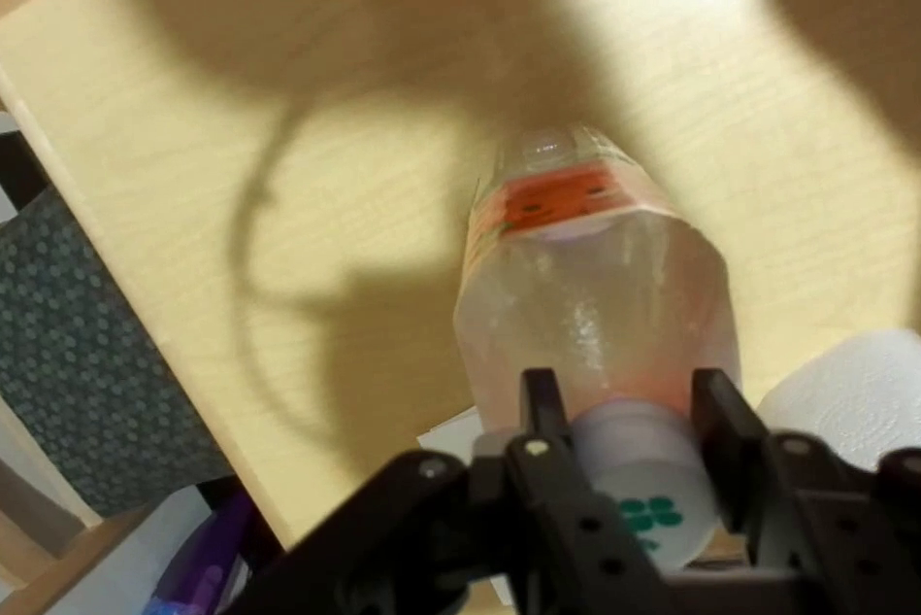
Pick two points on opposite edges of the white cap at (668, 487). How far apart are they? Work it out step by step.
Actual span ≈ 3.8 cm
Opposite edges: (601, 404), (709, 539)
Apparent span = √((709 - 601)² + (539 - 404)²) = 173 px
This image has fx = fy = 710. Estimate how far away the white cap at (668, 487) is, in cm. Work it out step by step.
Distance = focal length × actual span / apparent span = 710 × 3.8 / 173 = 15.6 cm
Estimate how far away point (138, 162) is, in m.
0.448
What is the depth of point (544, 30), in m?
0.386
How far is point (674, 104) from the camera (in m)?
0.392
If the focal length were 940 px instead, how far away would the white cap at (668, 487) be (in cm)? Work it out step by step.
Distance = focal length × actual span / apparent span = 940 × 3.8 / 173 = 20.6 cm
